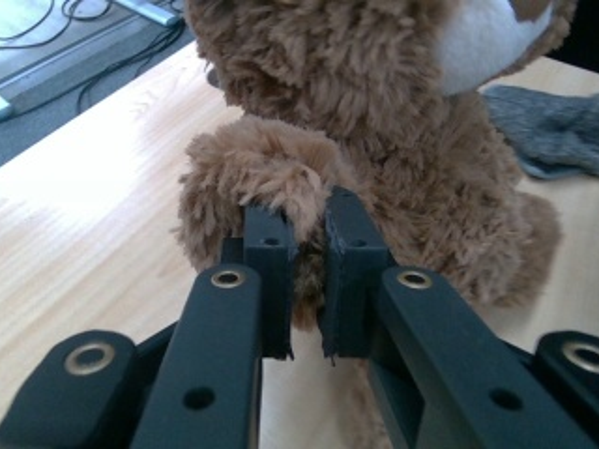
Need depth of the grey cloth at (586, 131) from the camera.
A) 269 millimeters
B) 385 millimeters
C) 550 millimeters
B)
What distance separates the point at (270, 401) from the camera?
A) 263 millimeters
B) 177 millimeters
A)
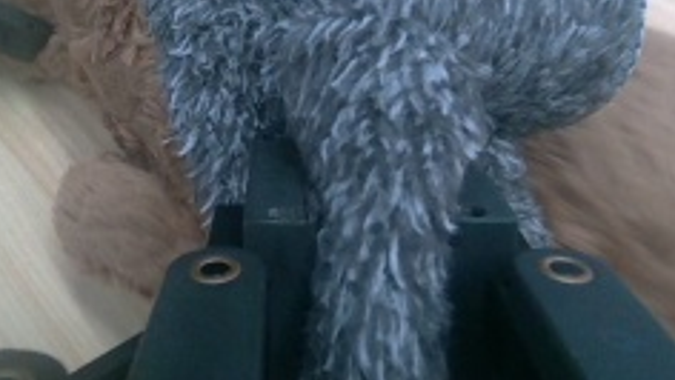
Need depth of the grey fuzzy garment at (407, 7) from the camera.
A) 167 millimeters
B) 90 millimeters
B)
What distance separates the point at (616, 7) from the camera?
A) 61 millimeters
B) 405 millimeters
C) 114 millimeters
D) 215 millimeters
C)
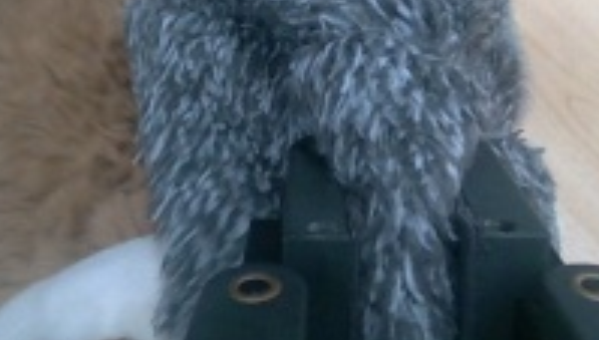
Need depth of the scarf at (353, 22) from the camera.
A) 28 millimeters
B) 51 millimeters
C) 95 millimeters
D) 176 millimeters
C)
What distance separates the point at (245, 335) from the camera?
A) 101 millimeters
B) 65 millimeters
B)
